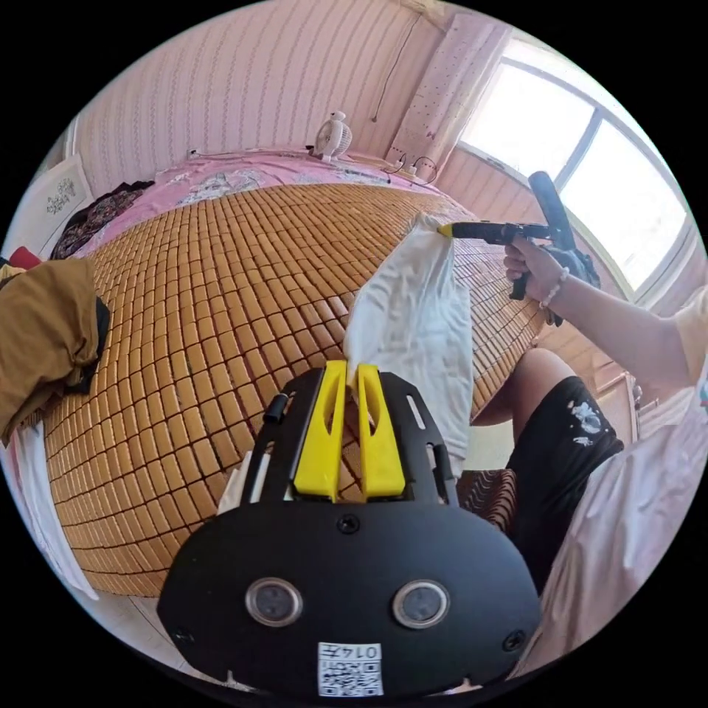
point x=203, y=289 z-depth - 26 cm
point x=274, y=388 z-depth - 23 cm
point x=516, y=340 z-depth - 40 cm
